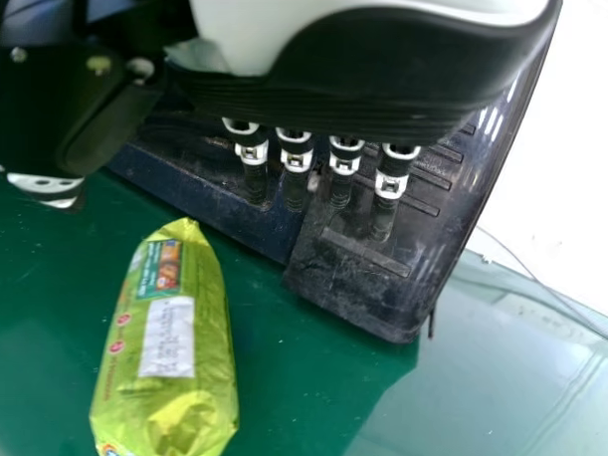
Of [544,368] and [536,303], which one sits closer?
[544,368]

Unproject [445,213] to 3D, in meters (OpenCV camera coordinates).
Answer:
(0.087, -0.008, 0.214)

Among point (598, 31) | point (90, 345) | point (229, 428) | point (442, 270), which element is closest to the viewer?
point (229, 428)

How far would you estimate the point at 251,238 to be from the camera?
0.30m

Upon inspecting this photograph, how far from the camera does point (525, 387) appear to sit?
0.25m

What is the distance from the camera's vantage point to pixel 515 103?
7.35 inches

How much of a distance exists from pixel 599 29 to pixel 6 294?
797mm

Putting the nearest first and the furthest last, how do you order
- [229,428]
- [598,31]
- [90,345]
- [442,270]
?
[229,428]
[90,345]
[442,270]
[598,31]

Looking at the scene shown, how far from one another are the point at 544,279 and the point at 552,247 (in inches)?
2.36

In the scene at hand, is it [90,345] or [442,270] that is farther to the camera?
[442,270]

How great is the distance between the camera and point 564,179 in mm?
510

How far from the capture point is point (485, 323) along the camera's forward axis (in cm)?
34.6

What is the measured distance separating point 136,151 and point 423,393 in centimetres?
32.0

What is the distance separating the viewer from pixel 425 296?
23.0 centimetres

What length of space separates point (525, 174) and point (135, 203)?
571mm

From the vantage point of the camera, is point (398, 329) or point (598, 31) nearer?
point (398, 329)

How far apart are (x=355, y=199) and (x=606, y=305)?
24.50 inches

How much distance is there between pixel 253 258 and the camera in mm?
313

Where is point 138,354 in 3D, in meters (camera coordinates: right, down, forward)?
(-0.058, 0.045, 0.116)

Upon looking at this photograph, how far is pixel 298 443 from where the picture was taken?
0.16 meters

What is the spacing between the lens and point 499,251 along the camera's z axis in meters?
0.58

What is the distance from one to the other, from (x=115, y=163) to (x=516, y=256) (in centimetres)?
62.0

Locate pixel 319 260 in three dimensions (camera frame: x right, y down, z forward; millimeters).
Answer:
(11, 22, 250)
